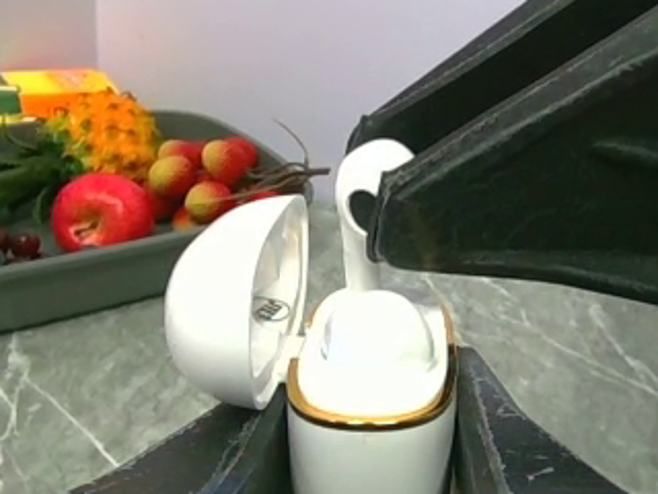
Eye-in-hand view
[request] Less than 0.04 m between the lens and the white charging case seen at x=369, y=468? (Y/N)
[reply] N
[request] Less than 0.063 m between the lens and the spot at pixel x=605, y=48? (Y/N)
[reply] N
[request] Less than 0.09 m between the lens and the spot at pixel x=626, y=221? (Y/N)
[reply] N
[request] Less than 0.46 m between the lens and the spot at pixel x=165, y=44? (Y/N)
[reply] N
